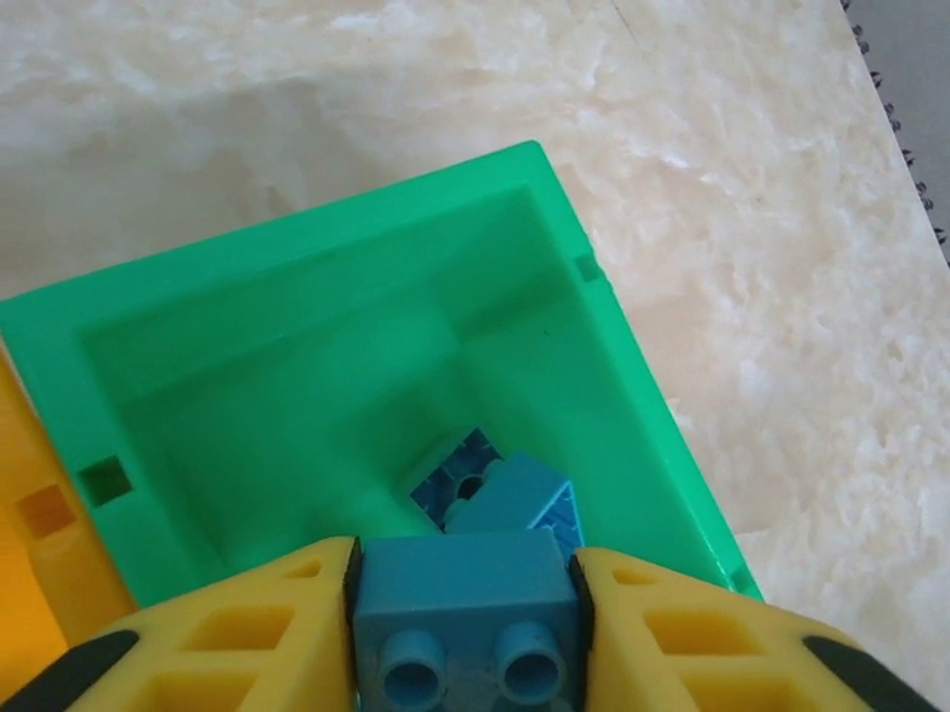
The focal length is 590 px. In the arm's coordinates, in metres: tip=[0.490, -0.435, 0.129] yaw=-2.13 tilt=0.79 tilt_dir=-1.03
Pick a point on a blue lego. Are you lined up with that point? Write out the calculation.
Blue lego: pixel (463, 625)
Going straight down, the gripper lands at: (470, 573)
Gap right in the image ≈ -0.008 m
Gap up in the image ≈ -0.004 m
Image right, in the arm's axes = (cos(yaw), sin(yaw)) = (cos(-2.13), sin(-2.13)) = (-0.531, -0.848)
Image up, in the arm's axes = (-sin(yaw), cos(yaw)) = (0.848, -0.531)
Move = gap right × image right + gap up × image up = -0.008 × (-0.531, -0.848) + (-0.004) × (0.848, -0.531) = (0.001, 0.009) m
Target = tip + move = (0.490, -0.435) + (0.001, 0.009) = (0.491, -0.426) m
Distance to move = √(0.001² + 0.009²) = 0.009 m
Lined up (within 0.02 m)? 0.009 < 0.02, so yes
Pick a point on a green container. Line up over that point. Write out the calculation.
Green container: pixel (297, 341)
Going straight down, the gripper lands at: (470, 573)
Gap right in the image ≈ -0.016 m
Gap up in the image ≈ 0.061 m
Image right, in the arm's axes = (cos(yaw), sin(yaw)) = (cos(-2.13), sin(-2.13)) = (-0.531, -0.848)
Image up, in the arm's axes = (-sin(yaw), cos(yaw)) = (0.848, -0.531)
Move = gap right × image right + gap up × image up = -0.016 × (-0.531, -0.848) + 0.061 × (0.848, -0.531) = (0.060, -0.019) m
Target = tip + move = (0.490, -0.435) + (0.060, -0.019) = (0.550, -0.454) m
Distance to move = √(0.060² + (-0.019)²) = 0.063 m
Lined up to begin with (within 0.02 m)? 0.063 ≥ 0.02, so no
